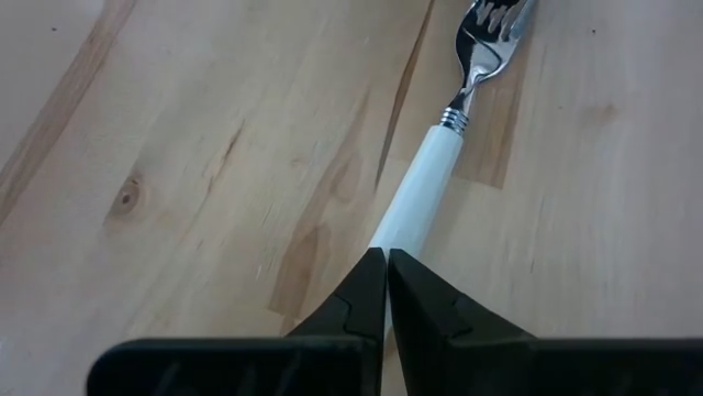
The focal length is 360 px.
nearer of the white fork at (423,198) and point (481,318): point (481,318)
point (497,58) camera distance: 14.0 centimeters
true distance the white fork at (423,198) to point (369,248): 2.5 centimeters
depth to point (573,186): 12.9 centimeters
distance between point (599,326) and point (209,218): 13.6 centimeters
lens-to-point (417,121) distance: 13.5 centimeters
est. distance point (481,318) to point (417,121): 8.8 centimeters
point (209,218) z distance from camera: 12.3 centimeters
